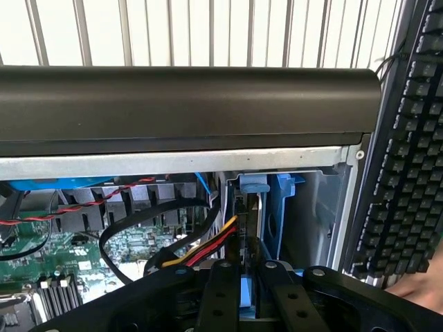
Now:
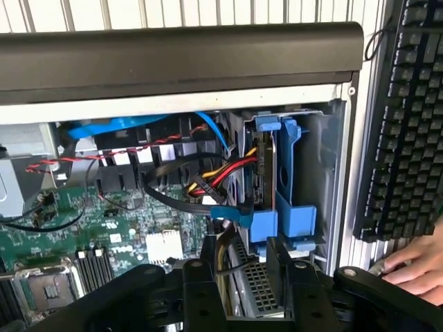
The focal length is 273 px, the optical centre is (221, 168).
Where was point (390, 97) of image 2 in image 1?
[396, 129]
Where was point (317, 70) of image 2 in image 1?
[320, 130]
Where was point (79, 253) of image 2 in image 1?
[42, 283]
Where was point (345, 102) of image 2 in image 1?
[350, 166]
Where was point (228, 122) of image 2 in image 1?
hidden
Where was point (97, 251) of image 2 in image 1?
[62, 281]
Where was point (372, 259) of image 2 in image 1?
hidden
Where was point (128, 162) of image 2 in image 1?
[93, 201]
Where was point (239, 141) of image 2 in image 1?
[222, 194]
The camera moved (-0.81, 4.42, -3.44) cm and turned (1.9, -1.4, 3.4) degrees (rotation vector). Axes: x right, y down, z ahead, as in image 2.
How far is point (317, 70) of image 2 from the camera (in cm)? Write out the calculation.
Same point in image 1: (320, 130)
Lens distortion: small
With the camera's turn undone = (320, 130) rotated by (-1.9, 1.4, -3.4) degrees = (325, 133)
Disparity in y = 133 - 70 = 63 px
Pixels from centre = 133 - 168 = -35 px
Depth = (focal length * move down - pixels from centre * move ahead) / disparity = (273 * 4.42 - (-35) * (-3.44)) / 63 = (1206.66 - 120.4) / 63 = 1086.26 / 63 = 17.2 cm
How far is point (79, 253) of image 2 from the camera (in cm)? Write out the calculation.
Same point in image 1: (42, 283)
Lens distortion: small
With the camera's turn undone = (42, 283) rotated by (-1.9, 1.4, -3.4) degrees = (56, 302)
Disparity in y = 302 - 253 = 49 px
Pixels from centre = 302 - 168 = 134 px
Depth = (focal length * move down - pixels from centre * move ahead) / disparity = (273 * 4.42 - 134 * (-3.44)) / 49 = (1206.66 - (-460.96)) / 49 = 1667.62 / 49 = 34.0 cm
